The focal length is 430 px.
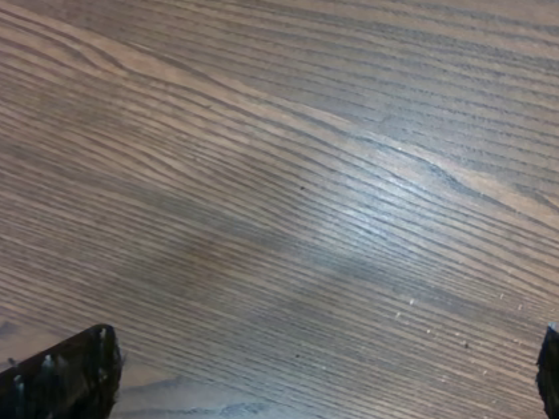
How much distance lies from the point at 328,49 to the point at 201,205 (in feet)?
0.371

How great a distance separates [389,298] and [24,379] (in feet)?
0.644

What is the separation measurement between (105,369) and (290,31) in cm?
20.6

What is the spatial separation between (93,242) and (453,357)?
0.687ft

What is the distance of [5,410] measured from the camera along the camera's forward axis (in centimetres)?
6.9

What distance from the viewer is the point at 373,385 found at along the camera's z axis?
240 millimetres

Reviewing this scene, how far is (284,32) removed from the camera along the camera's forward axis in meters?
0.245

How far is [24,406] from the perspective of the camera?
0.073m

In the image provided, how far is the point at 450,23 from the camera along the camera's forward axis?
0.240m

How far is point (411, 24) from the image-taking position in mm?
242

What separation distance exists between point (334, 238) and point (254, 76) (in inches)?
4.00

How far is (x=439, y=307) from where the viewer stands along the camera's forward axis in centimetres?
23.8

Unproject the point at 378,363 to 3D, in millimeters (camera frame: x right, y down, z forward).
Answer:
(56, 87, 240)

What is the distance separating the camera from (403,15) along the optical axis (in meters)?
0.242

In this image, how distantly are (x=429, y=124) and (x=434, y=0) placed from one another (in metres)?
0.074

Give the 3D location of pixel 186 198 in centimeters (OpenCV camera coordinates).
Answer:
(-5.0, -0.6, 24.6)

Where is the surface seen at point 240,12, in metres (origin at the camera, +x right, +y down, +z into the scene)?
(-0.022, -0.111, 0.247)

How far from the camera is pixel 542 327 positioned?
235mm
